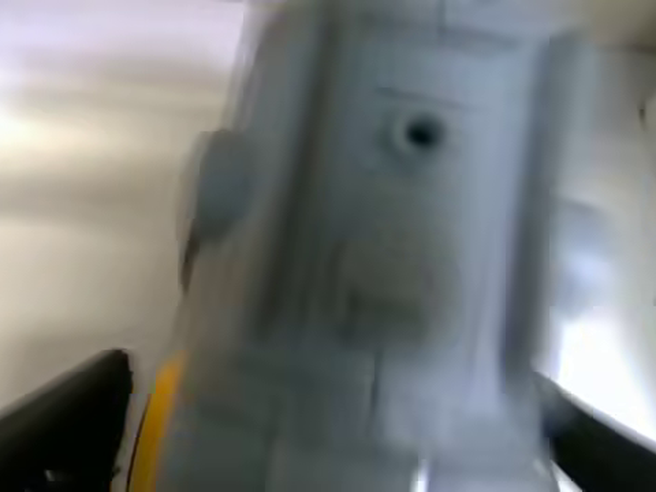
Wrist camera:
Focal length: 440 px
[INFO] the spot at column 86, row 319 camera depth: 18.5 centimeters
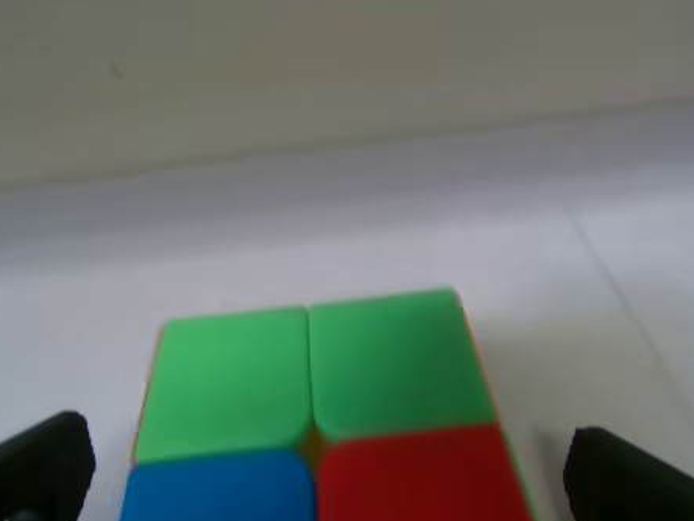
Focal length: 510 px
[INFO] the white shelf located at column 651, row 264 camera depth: 17.3 centimeters
